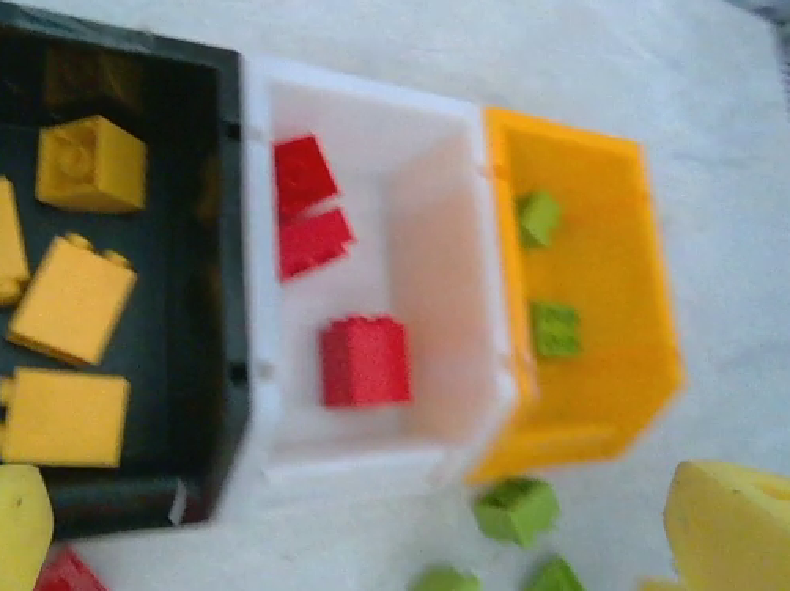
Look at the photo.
Does the black bin near (227, 357) appear on the left or right relative to the tool tip? Answer in JSON.
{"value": "left"}

Should the end effector go left or right so it's aligned with the white bin near (376, 458)? Answer in JSON.
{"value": "right"}

How much approach distance remains between the fingertips and the white bin near (376, 458) (cm)? Answer in JSON.
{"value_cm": 13.4}

Going 5 cm along the direction the fingers point: short of the black bin near (227, 357) still? Answer in JSON.
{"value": true}

